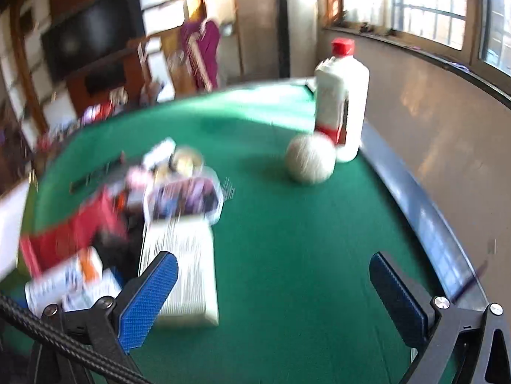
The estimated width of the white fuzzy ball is seven centimetres.
